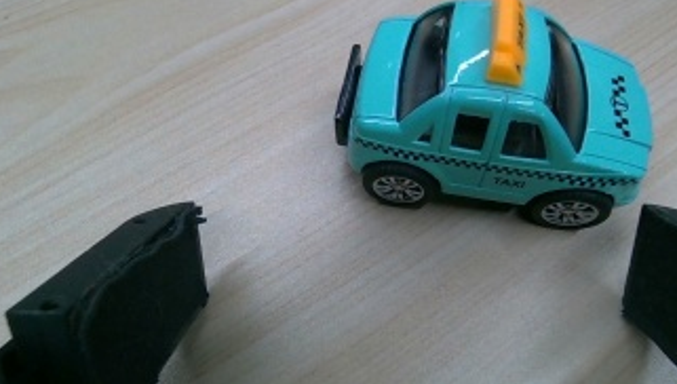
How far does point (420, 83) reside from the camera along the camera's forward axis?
0.093 metres

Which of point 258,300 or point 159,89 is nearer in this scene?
point 258,300

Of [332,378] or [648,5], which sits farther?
[648,5]

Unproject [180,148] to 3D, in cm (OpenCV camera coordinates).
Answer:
(-4.0, -1.1, 12.0)

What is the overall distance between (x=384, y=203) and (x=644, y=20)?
0.325 feet

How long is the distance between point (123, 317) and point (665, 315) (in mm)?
86

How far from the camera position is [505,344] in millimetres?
92

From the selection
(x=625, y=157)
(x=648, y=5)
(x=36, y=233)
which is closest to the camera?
(x=625, y=157)

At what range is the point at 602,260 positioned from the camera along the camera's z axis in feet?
0.323

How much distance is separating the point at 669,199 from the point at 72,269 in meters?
0.123

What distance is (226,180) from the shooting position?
11.5 cm

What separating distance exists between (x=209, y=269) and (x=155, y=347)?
0.032 meters

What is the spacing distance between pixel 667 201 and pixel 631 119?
2.8 cm

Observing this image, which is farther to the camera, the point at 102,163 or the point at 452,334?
the point at 102,163

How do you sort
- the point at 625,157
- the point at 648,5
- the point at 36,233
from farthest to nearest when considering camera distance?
the point at 648,5, the point at 36,233, the point at 625,157

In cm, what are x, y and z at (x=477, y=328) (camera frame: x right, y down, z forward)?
(2.9, 2.9, 9.4)

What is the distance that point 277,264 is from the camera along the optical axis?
0.104 metres

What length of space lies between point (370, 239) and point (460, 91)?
0.039 metres

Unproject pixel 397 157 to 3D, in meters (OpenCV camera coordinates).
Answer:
(0.013, -0.007, 0.097)

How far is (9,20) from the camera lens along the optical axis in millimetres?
146

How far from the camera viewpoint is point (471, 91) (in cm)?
8.5

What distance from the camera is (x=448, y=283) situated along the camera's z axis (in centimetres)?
9.9

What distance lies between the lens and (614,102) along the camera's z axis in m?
0.092
